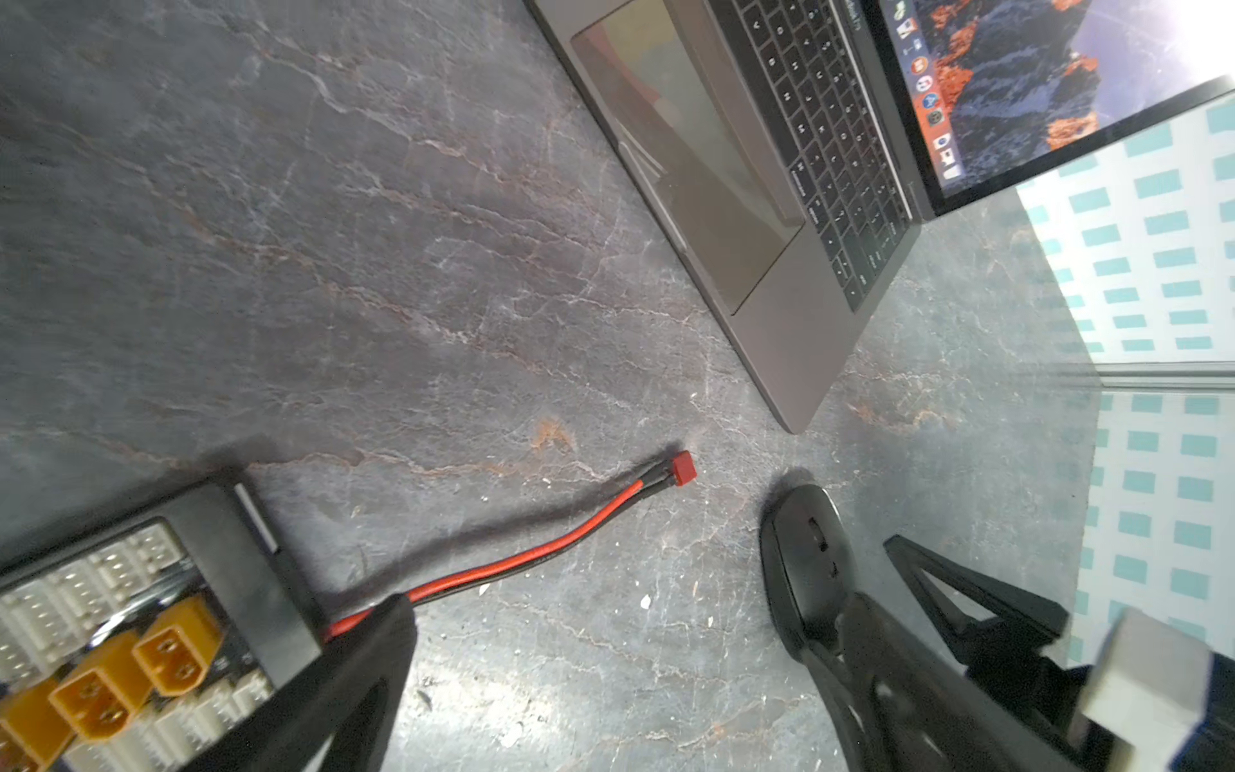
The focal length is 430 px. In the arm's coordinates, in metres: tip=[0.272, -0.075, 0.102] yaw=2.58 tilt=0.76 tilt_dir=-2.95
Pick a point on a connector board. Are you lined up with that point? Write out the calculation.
Connector board: pixel (134, 635)
Where the gripper would land if lowered straight down: (496, 520)
Offset right in the image: about -0.092 m
Offset up in the image: about -0.007 m
Image right, in the arm's axes = (cos(yaw), sin(yaw)) = (cos(2.58), sin(2.58)) = (-0.846, 0.533)
Image up, in the arm's axes = (-sin(yaw), cos(yaw)) = (-0.533, -0.846)
Move = offset right * image right + offset up * image up = -0.092 * (-0.846, 0.533) + (-0.007) * (-0.533, -0.846) = (0.082, -0.043) m
Goal = tip + move = (0.272, -0.075) + (0.082, -0.043) = (0.354, -0.118) m
Length of the move = sqrt(0.082^2 + (-0.043)^2) = 0.093 m
Lined up (within 0.02 m)? 0.093 >= 0.02, so no
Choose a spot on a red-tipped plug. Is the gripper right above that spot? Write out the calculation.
Red-tipped plug: pixel (684, 467)
Where the gripper would land if lowered straight down: (496, 520)
Offset right in the image: about 0.087 m
Offset up in the image: about 0.011 m
Image right, in the arm's axes = (cos(yaw), sin(yaw)) = (cos(2.58), sin(2.58)) = (-0.846, 0.533)
Image up, in the arm's axes = (-sin(yaw), cos(yaw)) = (-0.533, -0.846)
Move = offset right * image right + offset up * image up = 0.087 * (-0.846, 0.533) + 0.011 * (-0.533, -0.846) = (-0.079, 0.037) m
Goal = tip + move = (0.272, -0.075) + (-0.079, 0.037) = (0.193, -0.038) m
Length of the move = sqrt((-0.079)^2 + 0.037^2) = 0.087 m
Lined up (within 0.02 m)? 0.087 >= 0.02, so no
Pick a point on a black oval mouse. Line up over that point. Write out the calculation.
Black oval mouse: pixel (802, 560)
Where the gripper would land if lowered straight down: (496, 520)
Offset right in the image: about 0.166 m
Offset up in the image: about -0.046 m
Image right, in the arm's axes = (cos(yaw), sin(yaw)) = (cos(2.58), sin(2.58)) = (-0.846, 0.533)
Image up, in the arm's axes = (-sin(yaw), cos(yaw)) = (-0.533, -0.846)
Move = offset right * image right + offset up * image up = 0.166 * (-0.846, 0.533) + (-0.046) * (-0.533, -0.846) = (-0.116, 0.127) m
Goal = tip + move = (0.272, -0.075) + (-0.116, 0.127) = (0.156, 0.052) m
Length of the move = sqrt((-0.116)^2 + 0.127^2) = 0.172 m
Lined up already (within 0.02 m)? 0.172 >= 0.02, so no
